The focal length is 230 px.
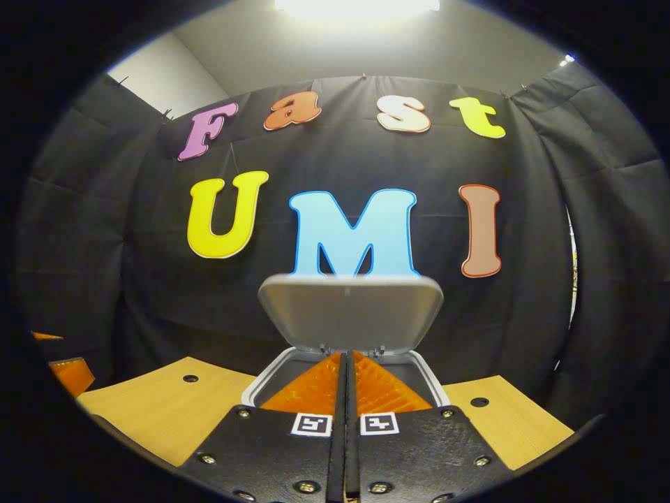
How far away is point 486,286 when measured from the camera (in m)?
0.526

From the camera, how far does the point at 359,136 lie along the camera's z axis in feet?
1.943

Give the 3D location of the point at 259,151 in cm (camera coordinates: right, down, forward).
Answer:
(-25.1, -36.8, 62.9)

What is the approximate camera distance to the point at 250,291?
1.922 feet

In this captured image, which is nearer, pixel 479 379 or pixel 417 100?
pixel 479 379

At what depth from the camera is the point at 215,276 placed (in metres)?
0.601

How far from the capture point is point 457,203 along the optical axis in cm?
53.0

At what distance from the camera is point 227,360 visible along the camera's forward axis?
1.993 feet

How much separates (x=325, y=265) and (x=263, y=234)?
0.202m

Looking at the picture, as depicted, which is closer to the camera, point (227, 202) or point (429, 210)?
point (429, 210)

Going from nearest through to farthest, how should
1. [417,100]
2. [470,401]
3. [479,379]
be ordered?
[470,401], [479,379], [417,100]

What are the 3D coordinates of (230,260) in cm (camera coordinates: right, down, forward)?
(-30.5, 2.9, 59.6)

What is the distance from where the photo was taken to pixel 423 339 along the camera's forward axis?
0.539 m

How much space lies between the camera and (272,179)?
0.604m

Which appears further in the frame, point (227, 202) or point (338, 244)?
point (227, 202)

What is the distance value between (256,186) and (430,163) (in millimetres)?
512

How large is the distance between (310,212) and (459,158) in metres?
0.487

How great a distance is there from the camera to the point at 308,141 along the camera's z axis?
0.611m

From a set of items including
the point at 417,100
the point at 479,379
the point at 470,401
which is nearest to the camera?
the point at 470,401

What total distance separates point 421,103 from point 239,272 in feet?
2.942

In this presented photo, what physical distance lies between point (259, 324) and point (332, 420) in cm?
58.4

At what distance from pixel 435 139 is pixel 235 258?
734 mm

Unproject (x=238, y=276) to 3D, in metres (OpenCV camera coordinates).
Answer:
(-0.279, 0.081, 0.592)
